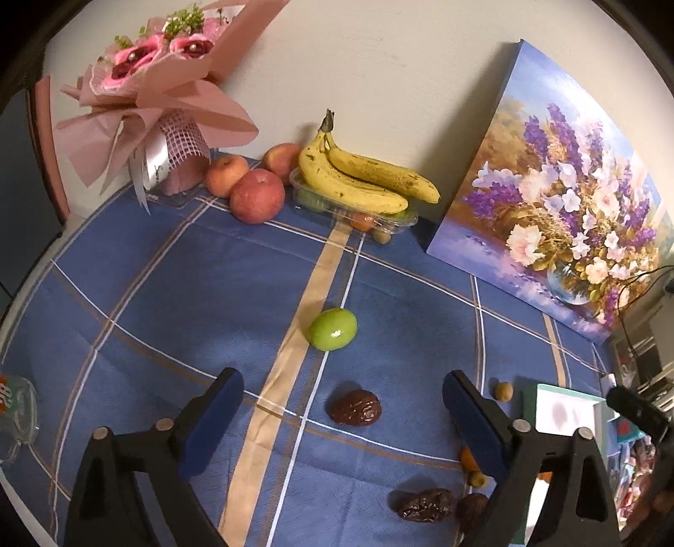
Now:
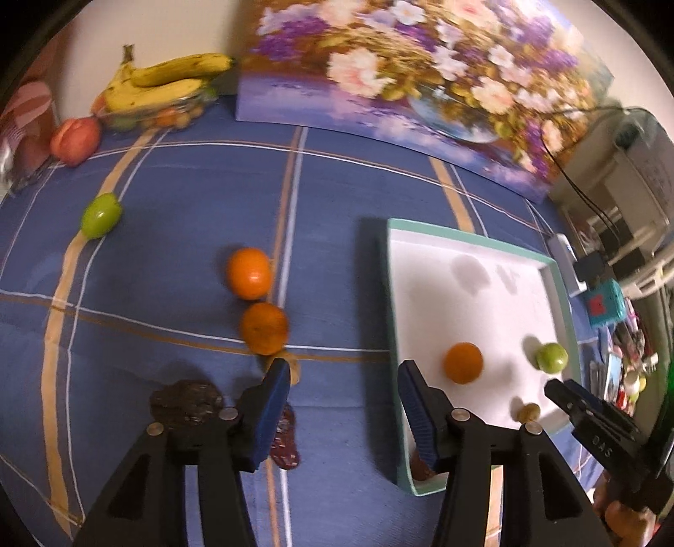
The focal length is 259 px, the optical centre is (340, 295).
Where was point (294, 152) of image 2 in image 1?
[477, 309]
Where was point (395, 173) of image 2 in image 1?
[529, 334]
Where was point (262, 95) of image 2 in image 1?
[454, 240]
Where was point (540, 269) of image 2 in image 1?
[594, 405]
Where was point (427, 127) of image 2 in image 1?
[550, 292]
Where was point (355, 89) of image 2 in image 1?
[519, 258]
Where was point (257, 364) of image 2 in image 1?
[463, 476]
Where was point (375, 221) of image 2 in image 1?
[523, 379]
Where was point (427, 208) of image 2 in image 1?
[544, 366]
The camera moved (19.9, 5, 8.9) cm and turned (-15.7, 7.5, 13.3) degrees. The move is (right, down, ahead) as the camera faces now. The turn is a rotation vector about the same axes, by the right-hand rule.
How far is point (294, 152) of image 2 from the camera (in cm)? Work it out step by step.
Same point in image 1: (477, 309)
Lens distortion: too large to triangulate
Estimated depth ~ 27.0 cm
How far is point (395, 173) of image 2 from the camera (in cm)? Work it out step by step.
Same point in image 1: (529, 334)
Lens distortion: too large to triangulate
Estimated depth ~ 29.9 cm
